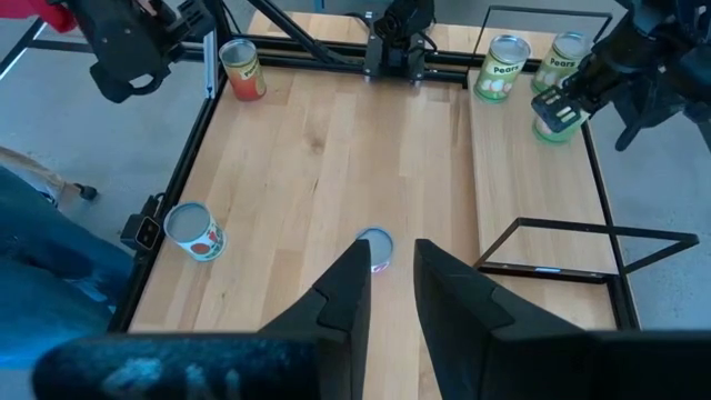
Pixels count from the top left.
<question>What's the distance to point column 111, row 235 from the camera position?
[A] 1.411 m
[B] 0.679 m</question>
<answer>A</answer>
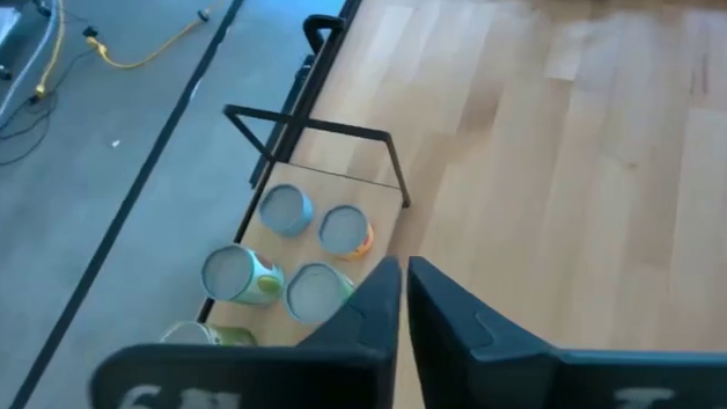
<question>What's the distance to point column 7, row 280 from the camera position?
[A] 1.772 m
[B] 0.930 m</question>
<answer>A</answer>
